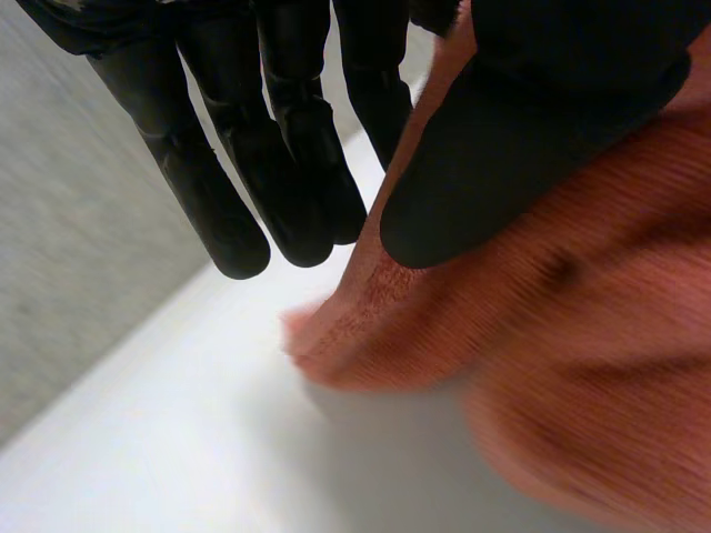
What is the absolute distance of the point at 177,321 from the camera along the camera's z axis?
462 mm

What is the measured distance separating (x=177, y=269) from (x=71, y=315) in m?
0.130

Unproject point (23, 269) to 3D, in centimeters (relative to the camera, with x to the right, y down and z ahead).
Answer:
(-36.9, -0.1, 47.9)

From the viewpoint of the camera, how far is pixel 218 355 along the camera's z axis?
1.075 feet

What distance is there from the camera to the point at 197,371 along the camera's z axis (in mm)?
328

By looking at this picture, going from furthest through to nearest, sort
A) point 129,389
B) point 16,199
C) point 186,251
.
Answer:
point 186,251, point 16,199, point 129,389

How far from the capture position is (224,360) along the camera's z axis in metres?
0.317

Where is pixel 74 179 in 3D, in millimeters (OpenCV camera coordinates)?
(-329, -106, 505)

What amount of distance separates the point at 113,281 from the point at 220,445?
1.222ft

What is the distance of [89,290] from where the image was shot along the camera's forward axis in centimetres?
51.6

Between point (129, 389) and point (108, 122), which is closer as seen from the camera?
point (129, 389)

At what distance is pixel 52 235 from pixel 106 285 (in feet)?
0.260

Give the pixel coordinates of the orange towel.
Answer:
[578, 368]

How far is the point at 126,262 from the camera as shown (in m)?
0.538

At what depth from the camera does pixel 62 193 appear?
0.499 meters

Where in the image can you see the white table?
(166, 443)

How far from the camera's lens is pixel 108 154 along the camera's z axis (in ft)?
1.720

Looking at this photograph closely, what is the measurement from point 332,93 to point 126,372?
1.681 ft
